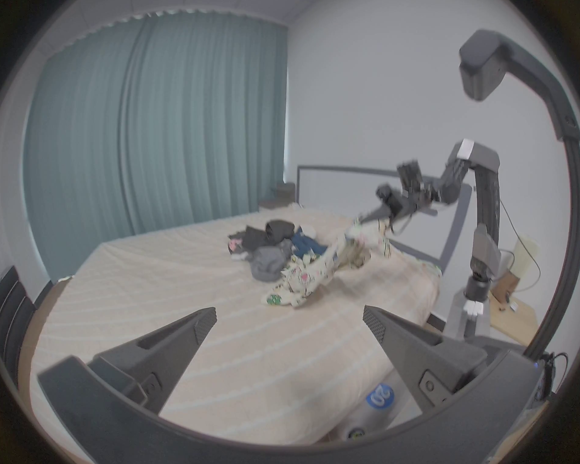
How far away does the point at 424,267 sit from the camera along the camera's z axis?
623 millimetres

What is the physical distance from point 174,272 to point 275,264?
47.9 centimetres

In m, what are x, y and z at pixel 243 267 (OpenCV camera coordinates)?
(-0.207, 0.158, 0.677)

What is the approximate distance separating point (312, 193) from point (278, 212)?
38.8 centimetres

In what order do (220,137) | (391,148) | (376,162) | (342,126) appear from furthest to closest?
(220,137)
(342,126)
(376,162)
(391,148)

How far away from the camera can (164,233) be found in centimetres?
101.4

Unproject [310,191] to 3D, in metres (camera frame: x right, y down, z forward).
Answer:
(0.202, -0.402, 1.511)

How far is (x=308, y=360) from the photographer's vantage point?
1.050 ft

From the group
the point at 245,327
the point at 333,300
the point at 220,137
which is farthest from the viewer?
the point at 220,137

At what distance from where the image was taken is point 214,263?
69.9 centimetres

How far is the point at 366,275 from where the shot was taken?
612 millimetres

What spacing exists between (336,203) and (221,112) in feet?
4.660

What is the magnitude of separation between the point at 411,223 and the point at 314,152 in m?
1.043

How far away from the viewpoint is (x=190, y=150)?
121.6 cm

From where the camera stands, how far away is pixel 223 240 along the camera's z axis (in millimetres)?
927

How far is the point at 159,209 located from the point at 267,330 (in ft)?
4.982

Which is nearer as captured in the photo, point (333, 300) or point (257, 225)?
point (333, 300)

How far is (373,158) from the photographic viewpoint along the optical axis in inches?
35.91

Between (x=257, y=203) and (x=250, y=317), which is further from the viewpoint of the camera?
(x=257, y=203)

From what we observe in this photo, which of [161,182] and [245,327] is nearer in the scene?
[245,327]

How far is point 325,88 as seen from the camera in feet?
3.485

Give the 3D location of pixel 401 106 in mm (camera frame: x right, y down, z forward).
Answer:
(659, -739, 643)

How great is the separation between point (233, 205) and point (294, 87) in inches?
59.69
